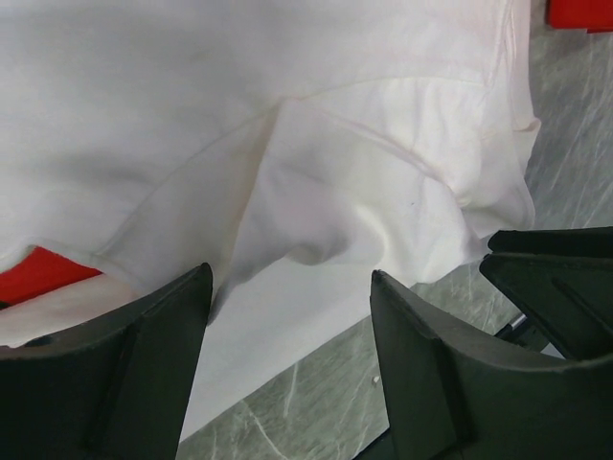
Operator: Of the point at [432, 370] and the bare table at [316, 402], which has the smaller depth?
A. the bare table at [316, 402] B. the point at [432, 370]
Robot: B. the point at [432, 370]
Operator: Verify: the white shirt at [316, 163] has smaller depth from the camera than the point at [497, 26].
A. Yes B. No
Robot: A. Yes
Operator: Which one is more in the foreground, the point at [28, 77] or the point at [427, 274]?
A. the point at [427, 274] B. the point at [28, 77]
Robot: B. the point at [28, 77]
Operator: Let me know the depth of the point at [102, 108].
A. 2.6 in B. 5.0 in
Robot: B. 5.0 in
